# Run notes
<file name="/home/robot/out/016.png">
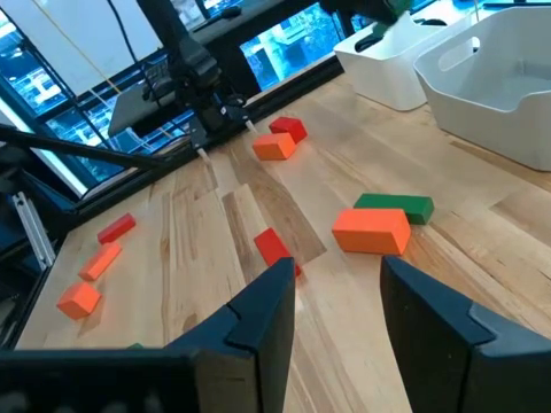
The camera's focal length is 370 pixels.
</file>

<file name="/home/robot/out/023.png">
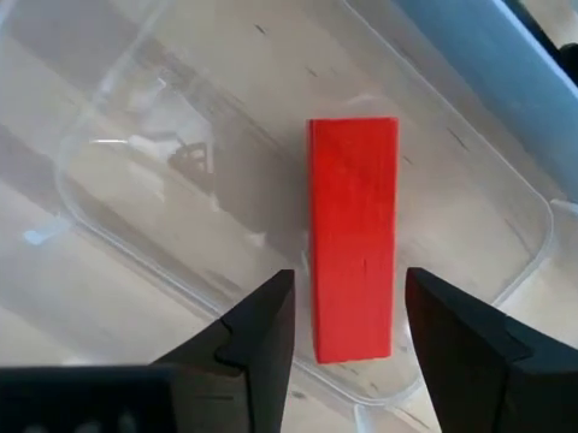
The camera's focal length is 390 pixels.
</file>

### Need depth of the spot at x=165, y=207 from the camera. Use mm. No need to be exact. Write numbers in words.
one hundred fifty-four millimetres

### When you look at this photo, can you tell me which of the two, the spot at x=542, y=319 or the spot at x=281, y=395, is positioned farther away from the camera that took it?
the spot at x=542, y=319

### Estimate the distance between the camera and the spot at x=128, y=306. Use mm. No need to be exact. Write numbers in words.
one hundred sixty-three millimetres

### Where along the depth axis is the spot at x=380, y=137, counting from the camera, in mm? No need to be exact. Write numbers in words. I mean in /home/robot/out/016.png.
four hundred eighty-five millimetres

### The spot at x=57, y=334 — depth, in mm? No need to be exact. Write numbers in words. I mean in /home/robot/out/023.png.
one hundred sixty-four millimetres

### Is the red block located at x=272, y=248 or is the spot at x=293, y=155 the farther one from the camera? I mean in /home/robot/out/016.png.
the spot at x=293, y=155

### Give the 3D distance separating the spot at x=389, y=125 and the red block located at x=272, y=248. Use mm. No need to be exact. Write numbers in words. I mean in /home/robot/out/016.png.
two hundred forty-eight millimetres

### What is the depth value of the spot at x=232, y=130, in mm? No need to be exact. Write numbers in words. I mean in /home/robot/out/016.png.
seven hundred forty-seven millimetres

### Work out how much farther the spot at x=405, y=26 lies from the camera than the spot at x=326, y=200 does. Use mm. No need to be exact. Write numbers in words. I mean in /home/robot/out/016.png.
one hundred sixty-eight millimetres

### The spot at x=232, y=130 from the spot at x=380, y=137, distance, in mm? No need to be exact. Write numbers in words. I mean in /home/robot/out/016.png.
three hundred fifty millimetres

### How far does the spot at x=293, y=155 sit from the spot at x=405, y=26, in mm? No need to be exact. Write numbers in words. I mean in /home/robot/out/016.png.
two hundred ninety-three millimetres

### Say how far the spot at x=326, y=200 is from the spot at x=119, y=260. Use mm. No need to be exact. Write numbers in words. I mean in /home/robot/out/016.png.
three hundred twenty-five millimetres

